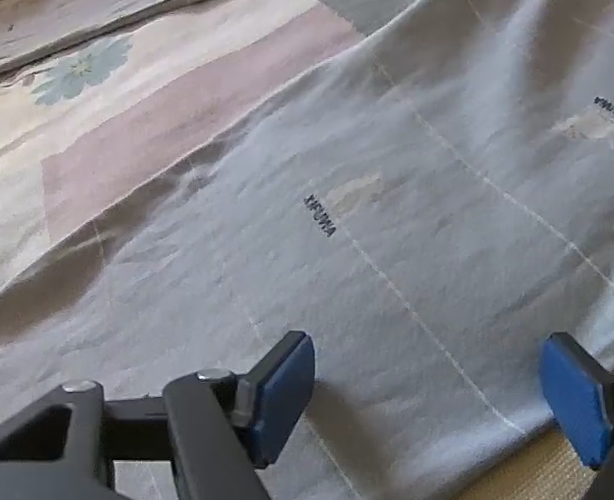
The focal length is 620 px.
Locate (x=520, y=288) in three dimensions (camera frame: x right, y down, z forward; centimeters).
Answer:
(6.0, 1.2, 16.8)

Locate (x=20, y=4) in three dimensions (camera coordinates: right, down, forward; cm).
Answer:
(-27.3, -21.3, 49.4)

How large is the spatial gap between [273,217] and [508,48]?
0.122m

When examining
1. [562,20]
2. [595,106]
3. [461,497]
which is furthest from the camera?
[562,20]

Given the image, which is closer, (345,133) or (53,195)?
(345,133)

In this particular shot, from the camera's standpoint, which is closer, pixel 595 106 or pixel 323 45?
pixel 595 106

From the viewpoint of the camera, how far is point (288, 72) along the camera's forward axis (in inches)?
10.98

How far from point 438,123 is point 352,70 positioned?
0.177 ft

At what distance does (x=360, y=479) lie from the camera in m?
0.149

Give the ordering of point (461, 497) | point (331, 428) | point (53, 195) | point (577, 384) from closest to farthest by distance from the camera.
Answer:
point (577, 384) < point (461, 497) < point (331, 428) < point (53, 195)

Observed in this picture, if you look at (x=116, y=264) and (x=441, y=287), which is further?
(x=116, y=264)

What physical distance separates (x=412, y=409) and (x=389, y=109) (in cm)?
12.2

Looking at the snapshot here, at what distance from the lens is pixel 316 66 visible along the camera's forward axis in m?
0.264

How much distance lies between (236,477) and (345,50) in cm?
23.6

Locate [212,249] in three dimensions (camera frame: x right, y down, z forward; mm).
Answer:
(-33, 0, 212)

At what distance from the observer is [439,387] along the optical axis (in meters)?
0.158

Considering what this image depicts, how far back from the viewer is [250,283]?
19.8 cm

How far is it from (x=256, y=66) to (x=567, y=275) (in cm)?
18.7

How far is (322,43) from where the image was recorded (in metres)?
0.287

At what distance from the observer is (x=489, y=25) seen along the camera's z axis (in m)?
0.253

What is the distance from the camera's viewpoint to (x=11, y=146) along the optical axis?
31.9 cm

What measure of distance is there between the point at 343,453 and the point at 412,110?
0.436 feet

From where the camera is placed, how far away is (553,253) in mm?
172
